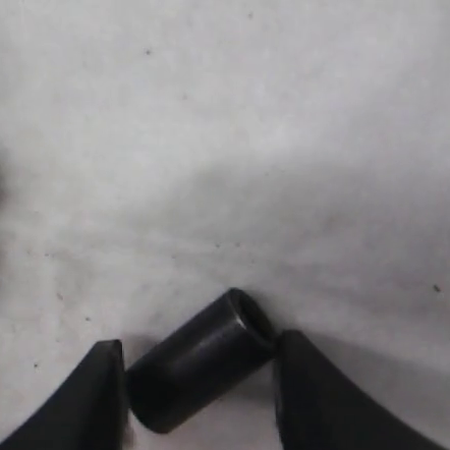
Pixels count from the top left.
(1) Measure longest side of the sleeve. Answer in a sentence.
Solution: I'd guess 36 mm.
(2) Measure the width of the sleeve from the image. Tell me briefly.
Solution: The sleeve: about 17 mm.
